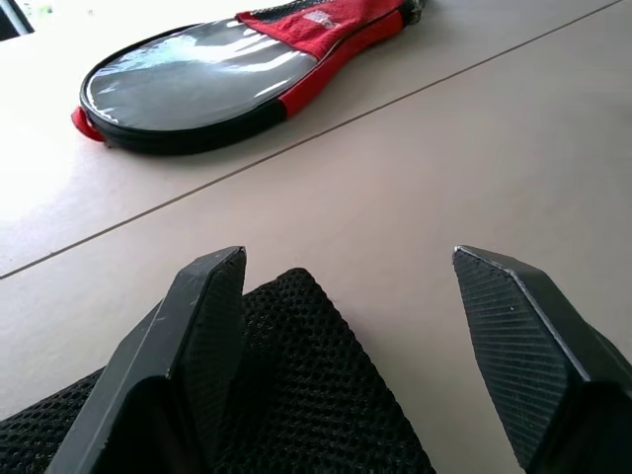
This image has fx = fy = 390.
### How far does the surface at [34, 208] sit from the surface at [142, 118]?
8.8cm

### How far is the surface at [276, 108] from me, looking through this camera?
26.4cm

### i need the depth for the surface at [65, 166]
26.3cm

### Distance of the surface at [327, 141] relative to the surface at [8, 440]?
21.5cm

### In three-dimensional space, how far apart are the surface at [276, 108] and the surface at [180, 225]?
10.6cm

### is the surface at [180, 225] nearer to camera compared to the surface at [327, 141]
yes

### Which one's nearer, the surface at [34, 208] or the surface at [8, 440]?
the surface at [8, 440]

